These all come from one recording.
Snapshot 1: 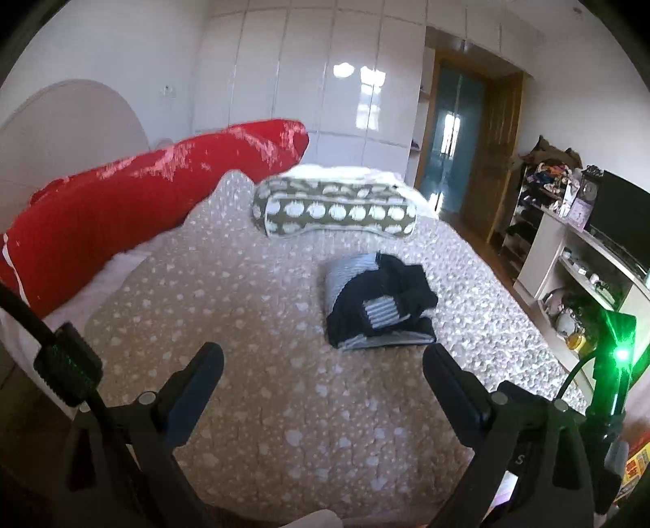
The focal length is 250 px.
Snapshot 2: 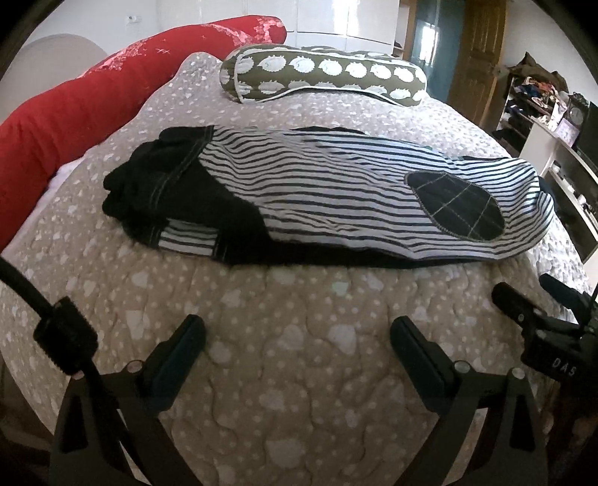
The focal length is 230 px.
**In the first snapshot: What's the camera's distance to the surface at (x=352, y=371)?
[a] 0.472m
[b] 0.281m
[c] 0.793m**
b

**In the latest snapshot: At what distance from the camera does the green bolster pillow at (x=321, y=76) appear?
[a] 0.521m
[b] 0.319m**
b

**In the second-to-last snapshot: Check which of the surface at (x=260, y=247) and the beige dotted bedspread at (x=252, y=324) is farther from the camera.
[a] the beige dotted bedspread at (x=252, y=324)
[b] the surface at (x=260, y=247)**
b

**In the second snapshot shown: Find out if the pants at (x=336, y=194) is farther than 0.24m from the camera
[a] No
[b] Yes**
a

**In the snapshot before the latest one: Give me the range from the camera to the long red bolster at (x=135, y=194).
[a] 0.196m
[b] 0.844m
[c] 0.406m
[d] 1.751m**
c

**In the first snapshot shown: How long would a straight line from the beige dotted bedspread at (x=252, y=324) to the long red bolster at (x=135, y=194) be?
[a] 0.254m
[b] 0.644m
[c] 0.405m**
c

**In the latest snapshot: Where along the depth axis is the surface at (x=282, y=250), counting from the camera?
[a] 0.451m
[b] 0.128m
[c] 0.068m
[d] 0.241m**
b

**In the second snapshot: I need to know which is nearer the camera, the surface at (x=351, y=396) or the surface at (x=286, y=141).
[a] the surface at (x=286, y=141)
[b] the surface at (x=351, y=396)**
b

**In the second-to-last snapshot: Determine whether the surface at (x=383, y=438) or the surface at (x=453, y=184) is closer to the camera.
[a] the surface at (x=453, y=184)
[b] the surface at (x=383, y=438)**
b

